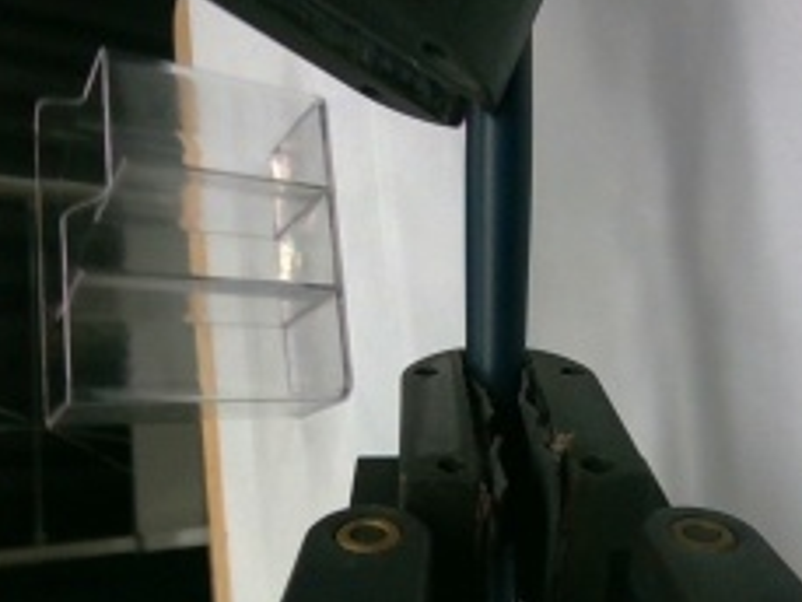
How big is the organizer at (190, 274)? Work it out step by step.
Real span ≈ 12.7 cm
Opposite edges: (179, 67), (198, 410)
Apparent span = sqrt((198 - 179)^2 + (410 - 67)^2) = 344 px
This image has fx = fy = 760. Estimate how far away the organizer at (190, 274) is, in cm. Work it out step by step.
Distance from the camera = focal length * real span / apparent span = 760 * 12.7 / 344 = 28.1 cm
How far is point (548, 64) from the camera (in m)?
0.200
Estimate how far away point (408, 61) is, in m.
0.077
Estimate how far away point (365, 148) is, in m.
0.283
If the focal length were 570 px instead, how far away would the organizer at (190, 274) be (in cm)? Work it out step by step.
Distance from the camera = focal length * real span / apparent span = 570 * 12.7 / 344 = 21.0 cm
